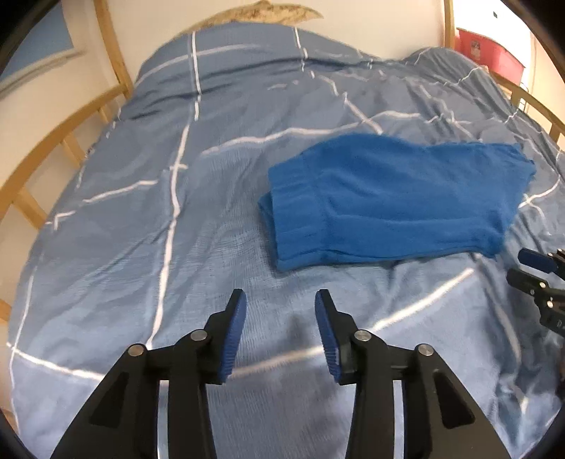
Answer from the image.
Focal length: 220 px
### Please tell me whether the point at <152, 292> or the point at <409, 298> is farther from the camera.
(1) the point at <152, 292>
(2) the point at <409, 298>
(1)

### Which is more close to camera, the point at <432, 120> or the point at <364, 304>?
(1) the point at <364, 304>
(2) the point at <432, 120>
(1)

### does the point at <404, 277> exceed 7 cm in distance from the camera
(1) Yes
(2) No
(1)

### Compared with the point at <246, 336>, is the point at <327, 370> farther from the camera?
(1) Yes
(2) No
(2)

